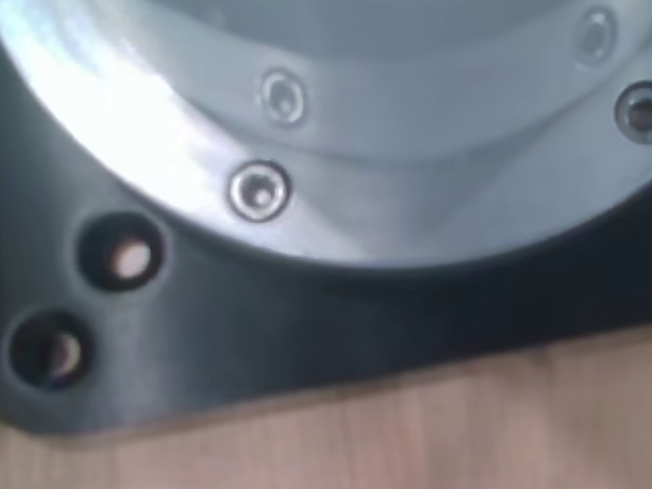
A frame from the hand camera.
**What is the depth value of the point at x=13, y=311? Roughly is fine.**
The camera depth at the point at x=13, y=311 is 0.18 metres.

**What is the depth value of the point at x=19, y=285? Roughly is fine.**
The camera depth at the point at x=19, y=285 is 0.18 metres.

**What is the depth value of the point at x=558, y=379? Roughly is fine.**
The camera depth at the point at x=558, y=379 is 0.17 metres.

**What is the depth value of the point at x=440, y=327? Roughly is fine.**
The camera depth at the point at x=440, y=327 is 0.16 metres.

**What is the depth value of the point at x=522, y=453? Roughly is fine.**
The camera depth at the point at x=522, y=453 is 0.17 metres.

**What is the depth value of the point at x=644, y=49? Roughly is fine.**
The camera depth at the point at x=644, y=49 is 0.12 metres.

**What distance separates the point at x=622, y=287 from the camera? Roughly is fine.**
Measured from the camera, the point at x=622, y=287 is 0.17 metres away.

